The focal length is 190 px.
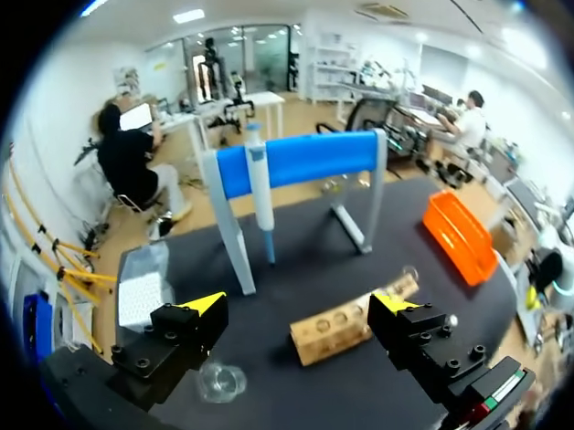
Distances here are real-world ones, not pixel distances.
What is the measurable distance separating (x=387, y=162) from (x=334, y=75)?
2.974m

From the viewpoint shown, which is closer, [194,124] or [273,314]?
[273,314]

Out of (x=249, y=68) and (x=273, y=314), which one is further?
(x=249, y=68)

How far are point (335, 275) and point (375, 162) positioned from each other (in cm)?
25.0

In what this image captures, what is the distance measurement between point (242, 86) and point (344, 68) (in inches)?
146.69

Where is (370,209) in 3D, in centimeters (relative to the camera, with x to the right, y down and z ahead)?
(17.0, -1.2, 37.2)

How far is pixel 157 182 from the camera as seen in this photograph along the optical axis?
4.108ft

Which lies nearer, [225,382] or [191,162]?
[225,382]

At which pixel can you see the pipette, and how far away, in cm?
(260, 198), 25.2 cm

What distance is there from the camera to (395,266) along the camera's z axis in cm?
40.7

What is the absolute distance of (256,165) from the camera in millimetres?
227

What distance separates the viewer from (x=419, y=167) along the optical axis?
2.133 metres

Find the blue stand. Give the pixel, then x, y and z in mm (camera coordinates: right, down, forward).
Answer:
[305, 155], at (27, -87, 273)

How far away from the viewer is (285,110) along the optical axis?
357.6 centimetres

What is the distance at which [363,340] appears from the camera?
297mm

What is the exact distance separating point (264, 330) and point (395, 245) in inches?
14.95

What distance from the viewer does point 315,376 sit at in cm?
25.5

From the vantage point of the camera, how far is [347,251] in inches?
17.41

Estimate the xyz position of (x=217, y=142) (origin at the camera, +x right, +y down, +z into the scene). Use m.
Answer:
(-1.009, -1.057, 2.571)
